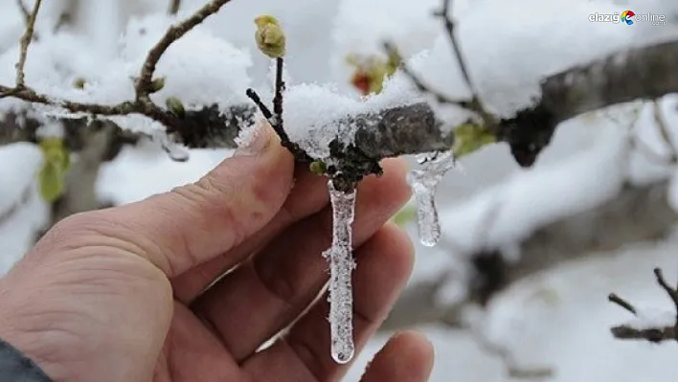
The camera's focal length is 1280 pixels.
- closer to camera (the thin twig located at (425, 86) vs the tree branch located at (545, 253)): thin twig
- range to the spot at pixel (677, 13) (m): 0.381
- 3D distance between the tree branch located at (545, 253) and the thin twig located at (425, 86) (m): 0.364
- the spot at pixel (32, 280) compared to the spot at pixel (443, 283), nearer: spot at pixel (32, 280)
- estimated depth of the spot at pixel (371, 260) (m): 0.537
